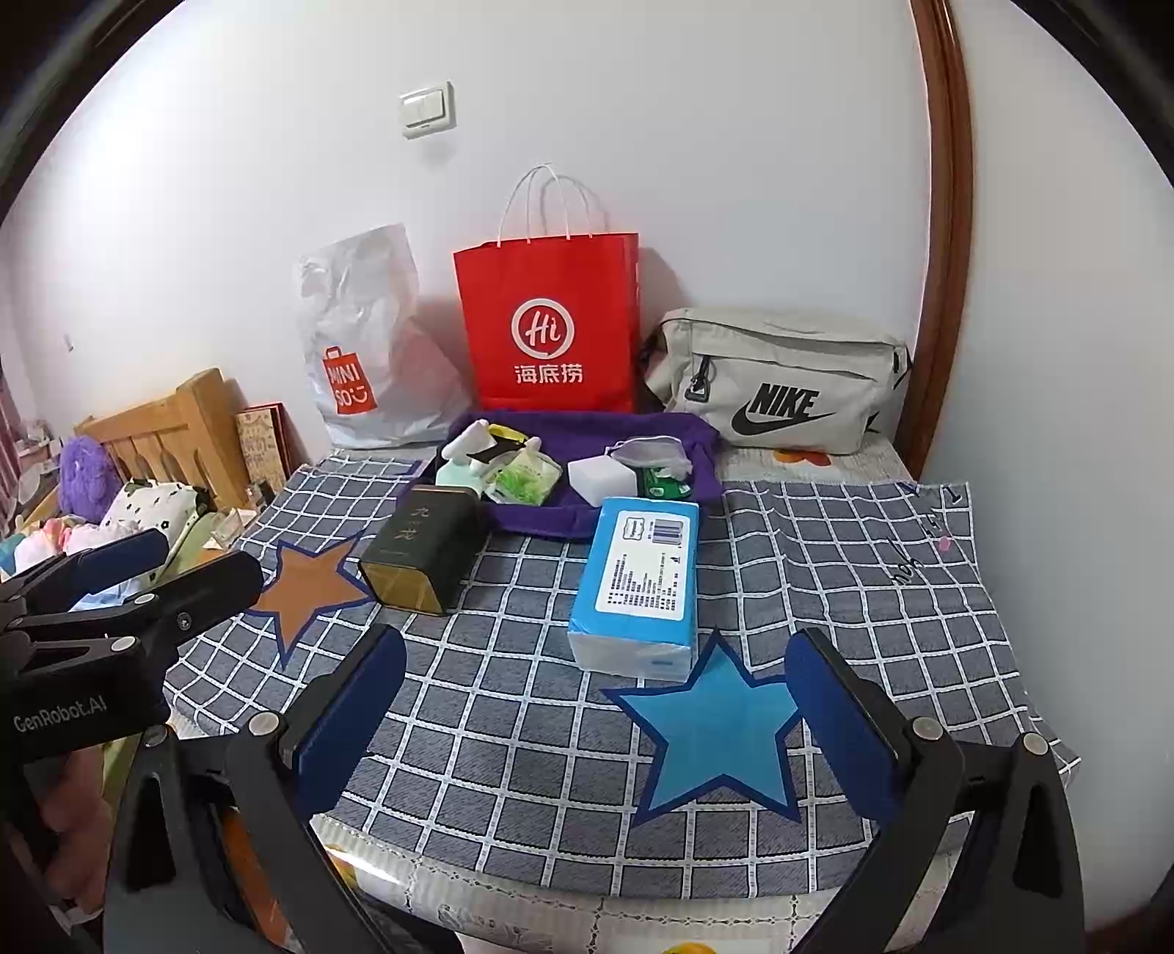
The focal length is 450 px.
Q: Before I pick it up, is the blue tissue pack wider than 0.2 m?
A: No.
Q: Ranking the blue tissue pack and the red paper bag at (552, 310) by distance from the camera, which comes out farther?
A: The red paper bag.
